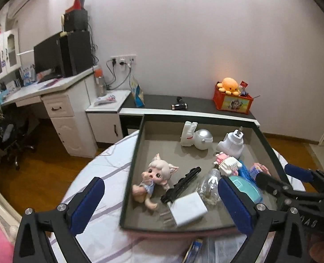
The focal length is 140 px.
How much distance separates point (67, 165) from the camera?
1054 millimetres

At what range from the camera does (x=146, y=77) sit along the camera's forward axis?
1.184 meters

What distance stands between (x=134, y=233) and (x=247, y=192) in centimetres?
17.8

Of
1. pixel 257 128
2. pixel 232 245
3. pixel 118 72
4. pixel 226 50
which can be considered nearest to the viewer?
pixel 232 245

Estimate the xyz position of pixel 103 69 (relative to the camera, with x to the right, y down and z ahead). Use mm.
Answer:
(-560, -605, 1139)

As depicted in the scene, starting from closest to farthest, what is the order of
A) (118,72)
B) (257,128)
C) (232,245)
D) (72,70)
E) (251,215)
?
(251,215) < (232,245) < (257,128) < (72,70) < (118,72)

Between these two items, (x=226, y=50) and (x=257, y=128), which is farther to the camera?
(x=226, y=50)

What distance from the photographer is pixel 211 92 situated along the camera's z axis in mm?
1219

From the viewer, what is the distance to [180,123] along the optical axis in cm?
30.4

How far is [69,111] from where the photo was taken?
822 mm

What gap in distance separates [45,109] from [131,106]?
153.3 centimetres

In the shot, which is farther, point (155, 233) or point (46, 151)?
point (46, 151)

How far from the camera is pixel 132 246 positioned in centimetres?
13.8

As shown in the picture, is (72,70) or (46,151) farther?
(46,151)

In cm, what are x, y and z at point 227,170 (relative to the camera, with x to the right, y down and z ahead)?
(11.5, 6.8, 21.7)

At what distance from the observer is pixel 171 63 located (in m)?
1.092

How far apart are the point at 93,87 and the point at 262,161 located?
1.254m

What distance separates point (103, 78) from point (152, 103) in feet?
1.742

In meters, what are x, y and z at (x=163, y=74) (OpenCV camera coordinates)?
(0.015, -0.513, 1.159)

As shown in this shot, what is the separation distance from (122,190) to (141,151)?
84mm

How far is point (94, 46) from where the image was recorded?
0.995 metres

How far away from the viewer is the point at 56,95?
73.2 cm

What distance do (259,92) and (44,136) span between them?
2.687m
